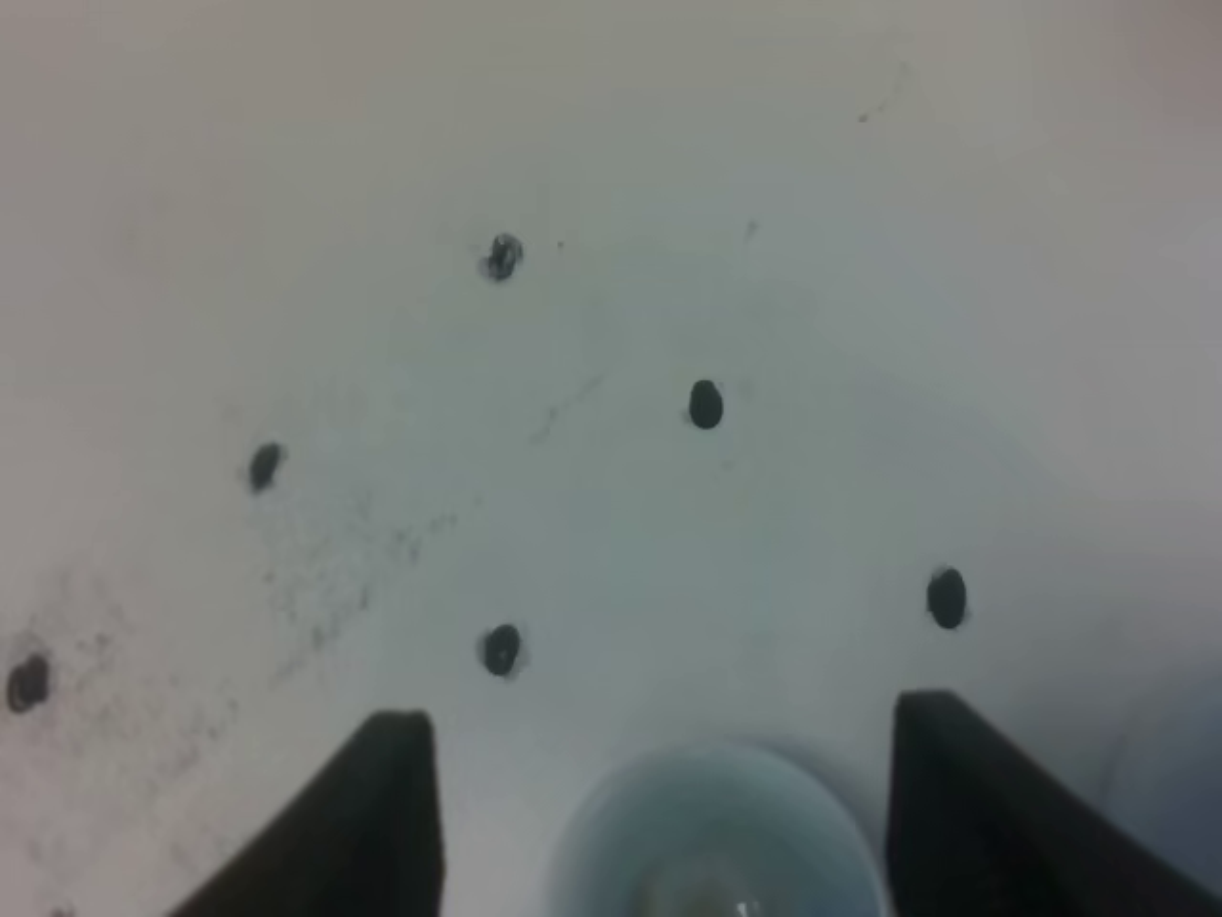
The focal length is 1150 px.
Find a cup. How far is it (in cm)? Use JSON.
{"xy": [716, 841], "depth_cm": 22.1}
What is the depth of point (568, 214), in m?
0.290
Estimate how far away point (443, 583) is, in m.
0.257
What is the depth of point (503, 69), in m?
0.308
